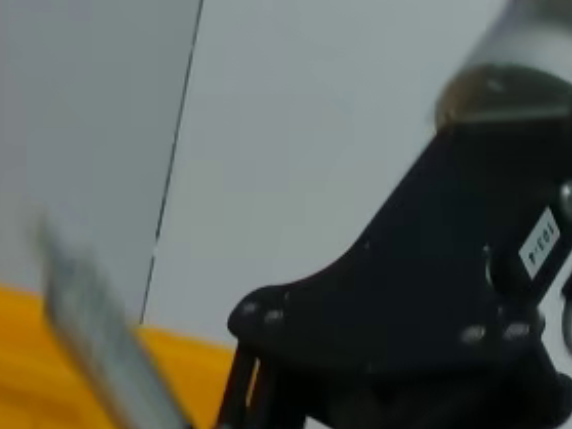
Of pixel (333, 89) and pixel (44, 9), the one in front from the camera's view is pixel (44, 9).
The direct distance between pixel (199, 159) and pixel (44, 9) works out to 21.8 centimeters.
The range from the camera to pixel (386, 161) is 86.9 centimeters.
